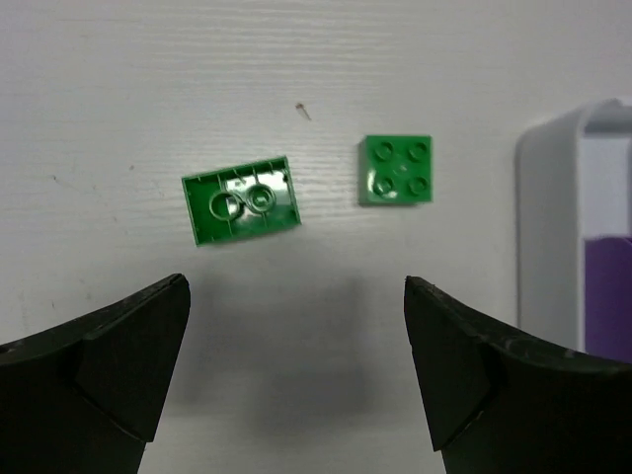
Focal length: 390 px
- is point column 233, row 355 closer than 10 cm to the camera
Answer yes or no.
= No
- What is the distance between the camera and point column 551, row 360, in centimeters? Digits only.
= 6.8
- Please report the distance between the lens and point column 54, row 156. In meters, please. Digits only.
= 0.189
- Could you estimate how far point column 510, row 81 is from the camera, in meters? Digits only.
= 0.204
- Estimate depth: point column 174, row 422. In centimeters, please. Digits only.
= 19.7
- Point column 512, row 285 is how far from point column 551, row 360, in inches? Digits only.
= 6.1
